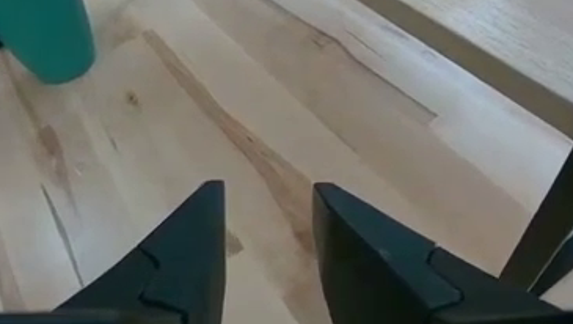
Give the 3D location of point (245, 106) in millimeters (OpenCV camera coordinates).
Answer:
(-29, -39, 355)

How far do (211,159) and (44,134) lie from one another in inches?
5.28

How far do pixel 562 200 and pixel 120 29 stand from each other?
1.215ft

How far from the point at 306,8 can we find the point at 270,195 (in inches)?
7.03

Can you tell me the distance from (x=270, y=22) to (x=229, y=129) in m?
0.113

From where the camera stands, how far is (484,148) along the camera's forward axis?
12.35 inches

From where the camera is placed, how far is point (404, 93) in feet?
1.133

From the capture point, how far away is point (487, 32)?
0.159 metres

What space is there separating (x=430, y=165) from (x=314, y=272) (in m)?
0.094

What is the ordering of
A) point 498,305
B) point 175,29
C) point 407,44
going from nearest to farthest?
point 498,305, point 407,44, point 175,29

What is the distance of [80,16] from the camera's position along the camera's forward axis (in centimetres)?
36.9

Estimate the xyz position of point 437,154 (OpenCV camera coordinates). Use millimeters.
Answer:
(88, -5, 314)

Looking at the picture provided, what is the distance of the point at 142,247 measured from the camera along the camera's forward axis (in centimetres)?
7.3

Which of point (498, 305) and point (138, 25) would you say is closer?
point (498, 305)

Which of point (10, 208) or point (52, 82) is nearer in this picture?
point (10, 208)

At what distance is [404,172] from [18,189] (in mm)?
252

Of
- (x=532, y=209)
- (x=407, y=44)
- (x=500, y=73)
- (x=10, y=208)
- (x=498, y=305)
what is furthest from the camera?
(x=407, y=44)

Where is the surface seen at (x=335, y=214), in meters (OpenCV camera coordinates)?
(0.008, 0.009, 0.094)

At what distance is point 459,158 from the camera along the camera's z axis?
312 millimetres

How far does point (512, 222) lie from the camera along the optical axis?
28.5cm

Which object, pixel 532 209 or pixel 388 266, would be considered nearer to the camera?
pixel 388 266

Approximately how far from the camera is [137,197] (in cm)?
32.0

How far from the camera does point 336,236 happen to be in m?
0.094
